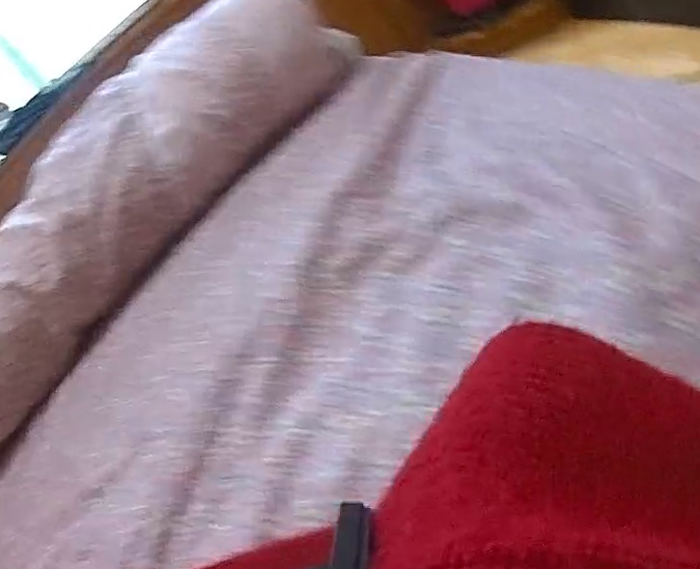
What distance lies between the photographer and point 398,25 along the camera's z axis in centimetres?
194.6

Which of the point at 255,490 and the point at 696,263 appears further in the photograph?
the point at 255,490

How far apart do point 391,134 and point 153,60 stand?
18.28 inches

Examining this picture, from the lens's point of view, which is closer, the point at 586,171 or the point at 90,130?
the point at 586,171

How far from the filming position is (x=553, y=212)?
0.287 meters

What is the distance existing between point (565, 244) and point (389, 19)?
191.0 centimetres

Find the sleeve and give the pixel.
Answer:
[564,485]

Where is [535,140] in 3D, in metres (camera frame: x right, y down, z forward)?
(0.111, -0.090, 0.343)

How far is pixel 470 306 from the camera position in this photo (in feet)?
0.917

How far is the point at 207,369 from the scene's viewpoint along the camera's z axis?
1.392 feet

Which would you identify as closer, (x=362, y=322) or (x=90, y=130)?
(x=362, y=322)

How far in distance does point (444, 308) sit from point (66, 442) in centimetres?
42.7

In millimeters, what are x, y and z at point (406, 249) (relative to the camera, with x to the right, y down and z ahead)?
(32, -21, 346)

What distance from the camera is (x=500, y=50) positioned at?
5.659ft

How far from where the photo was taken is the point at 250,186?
650 millimetres

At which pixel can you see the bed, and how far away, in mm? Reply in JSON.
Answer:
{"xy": [506, 214], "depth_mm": 310}

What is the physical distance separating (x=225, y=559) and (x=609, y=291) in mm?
212

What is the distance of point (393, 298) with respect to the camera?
32.3 centimetres

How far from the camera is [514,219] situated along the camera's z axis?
0.994 ft
